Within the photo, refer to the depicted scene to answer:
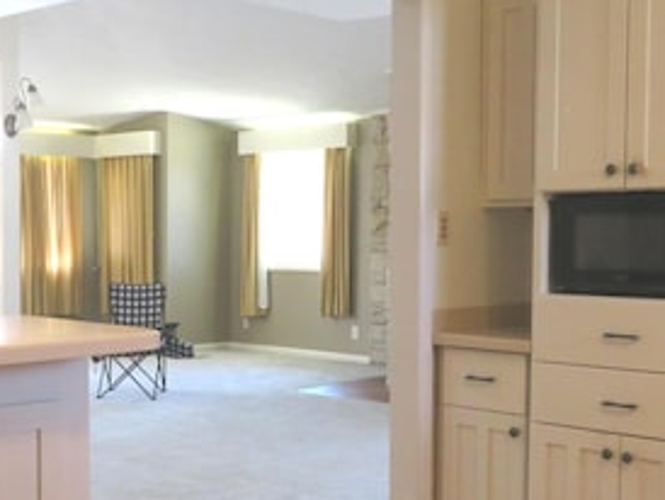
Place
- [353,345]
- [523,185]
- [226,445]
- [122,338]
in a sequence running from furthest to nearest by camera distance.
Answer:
[353,345]
[226,445]
[523,185]
[122,338]

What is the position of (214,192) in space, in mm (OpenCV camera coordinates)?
(-1334, -640, 11587)

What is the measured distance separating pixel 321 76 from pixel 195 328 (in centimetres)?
364

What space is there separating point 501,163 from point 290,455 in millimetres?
2879

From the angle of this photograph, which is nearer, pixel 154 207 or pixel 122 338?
pixel 122 338

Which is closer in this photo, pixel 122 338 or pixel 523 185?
pixel 122 338

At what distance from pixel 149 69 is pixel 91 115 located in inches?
75.5

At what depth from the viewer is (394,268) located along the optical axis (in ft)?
12.1

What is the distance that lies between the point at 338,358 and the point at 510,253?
265 inches

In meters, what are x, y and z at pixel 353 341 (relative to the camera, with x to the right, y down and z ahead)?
(0.19, 0.92, 10.51)

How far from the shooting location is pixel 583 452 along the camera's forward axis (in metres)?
3.25

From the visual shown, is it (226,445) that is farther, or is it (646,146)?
(226,445)

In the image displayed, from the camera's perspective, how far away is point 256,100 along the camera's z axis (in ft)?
33.5

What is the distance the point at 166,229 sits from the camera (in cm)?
1106

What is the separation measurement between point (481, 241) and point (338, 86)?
5709 millimetres

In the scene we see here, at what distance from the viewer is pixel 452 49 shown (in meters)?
3.73

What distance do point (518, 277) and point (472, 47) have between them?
873 millimetres

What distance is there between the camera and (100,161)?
37.6ft

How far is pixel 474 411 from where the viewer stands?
3552 millimetres

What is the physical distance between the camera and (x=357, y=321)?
10.4 m

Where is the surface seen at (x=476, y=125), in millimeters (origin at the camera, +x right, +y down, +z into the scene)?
(507, -446, 3821)

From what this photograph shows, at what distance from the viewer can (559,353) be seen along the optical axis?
10.8 feet

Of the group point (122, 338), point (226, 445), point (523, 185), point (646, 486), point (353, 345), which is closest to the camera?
point (122, 338)
